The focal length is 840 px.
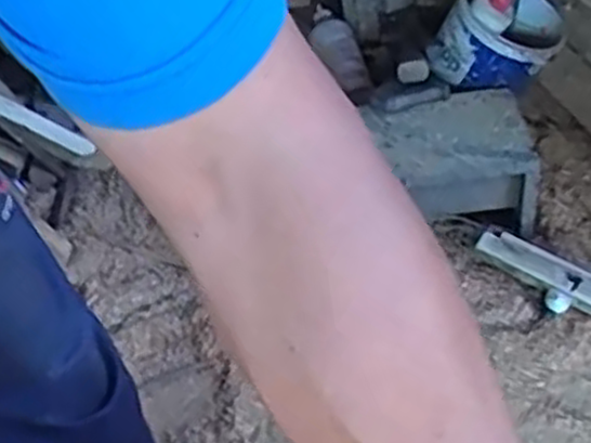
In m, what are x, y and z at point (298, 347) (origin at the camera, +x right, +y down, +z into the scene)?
(0.001, 0.040, 0.265)

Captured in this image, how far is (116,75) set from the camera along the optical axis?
8.73 inches

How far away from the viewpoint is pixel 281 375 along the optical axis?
0.889ft

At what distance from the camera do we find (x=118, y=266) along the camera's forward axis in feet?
4.55

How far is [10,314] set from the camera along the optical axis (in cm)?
61.7

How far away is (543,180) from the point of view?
1373 millimetres

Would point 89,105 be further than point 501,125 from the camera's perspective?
No

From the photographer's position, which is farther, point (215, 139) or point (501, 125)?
point (501, 125)

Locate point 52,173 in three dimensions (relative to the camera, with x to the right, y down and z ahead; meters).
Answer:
(-0.456, -0.090, 1.587)

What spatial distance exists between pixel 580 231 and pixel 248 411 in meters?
0.58

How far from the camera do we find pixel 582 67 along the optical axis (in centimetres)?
145.6

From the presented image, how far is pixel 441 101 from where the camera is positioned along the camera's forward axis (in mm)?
1334

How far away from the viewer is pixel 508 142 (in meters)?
1.25

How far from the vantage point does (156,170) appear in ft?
0.85

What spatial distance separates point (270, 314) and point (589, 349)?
970 millimetres

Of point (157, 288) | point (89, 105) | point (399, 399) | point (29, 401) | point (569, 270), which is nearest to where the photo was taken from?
point (89, 105)

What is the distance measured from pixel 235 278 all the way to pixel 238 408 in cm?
92.4

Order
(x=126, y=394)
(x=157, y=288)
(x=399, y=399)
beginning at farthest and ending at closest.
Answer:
(x=157, y=288)
(x=126, y=394)
(x=399, y=399)

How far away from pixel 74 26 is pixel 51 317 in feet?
1.56

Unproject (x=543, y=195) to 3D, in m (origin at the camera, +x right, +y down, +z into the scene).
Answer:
(0.399, -0.042, 1.331)

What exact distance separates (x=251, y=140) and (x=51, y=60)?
0.06 meters

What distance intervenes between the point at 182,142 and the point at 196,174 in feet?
0.04

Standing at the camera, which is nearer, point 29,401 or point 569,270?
point 29,401
